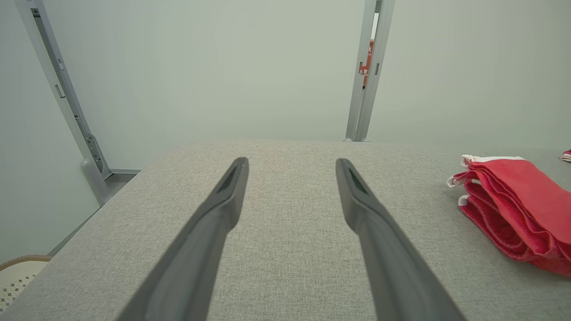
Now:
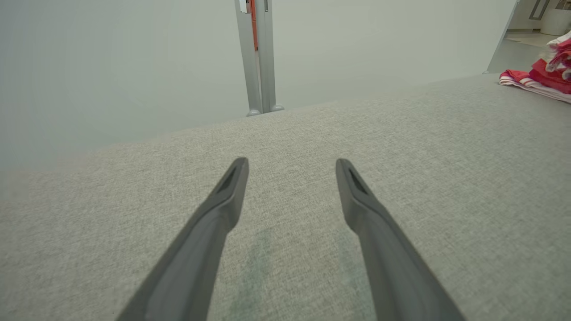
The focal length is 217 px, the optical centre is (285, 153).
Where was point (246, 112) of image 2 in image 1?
[342, 139]
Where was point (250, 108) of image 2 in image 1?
[346, 136]
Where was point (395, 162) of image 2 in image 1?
[434, 180]
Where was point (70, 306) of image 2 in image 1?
[291, 187]
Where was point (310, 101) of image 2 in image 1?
[395, 141]
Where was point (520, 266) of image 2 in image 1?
[475, 229]
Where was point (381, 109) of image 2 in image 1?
[442, 155]
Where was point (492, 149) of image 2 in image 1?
hidden
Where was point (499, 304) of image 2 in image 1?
[455, 233]
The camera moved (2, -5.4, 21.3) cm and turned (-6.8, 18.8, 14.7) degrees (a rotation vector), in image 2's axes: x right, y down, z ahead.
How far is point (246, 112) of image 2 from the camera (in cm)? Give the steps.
In image 1: (342, 139)
Lens distortion: small
Without the rotation = (342, 139) rotated by (6.8, -18.8, -14.7) degrees = (262, 109)
Parallax in x = 262 − 246 = 16 px
Pixels from centre = 262 − 285 = -23 px
Depth = (focal length × move right − pixels from centre × move ahead) / parallax = (217 × 2 − (-23) × 21.3) / 16 = (434 − (-489.9)) / 16 = 923.9 / 16 = 57.7 cm
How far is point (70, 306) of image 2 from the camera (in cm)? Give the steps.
In image 1: (291, 187)
Lens distortion: too large to triangulate
Estimated depth ≈ 9.9 cm
